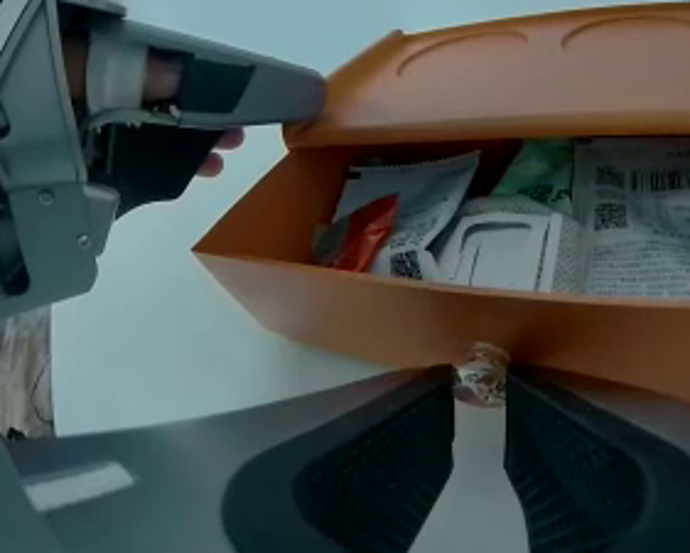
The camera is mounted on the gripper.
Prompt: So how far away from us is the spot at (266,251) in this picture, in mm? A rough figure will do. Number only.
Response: 185

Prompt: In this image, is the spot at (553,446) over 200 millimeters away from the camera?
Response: No

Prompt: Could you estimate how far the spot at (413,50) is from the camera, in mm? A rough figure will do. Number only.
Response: 193

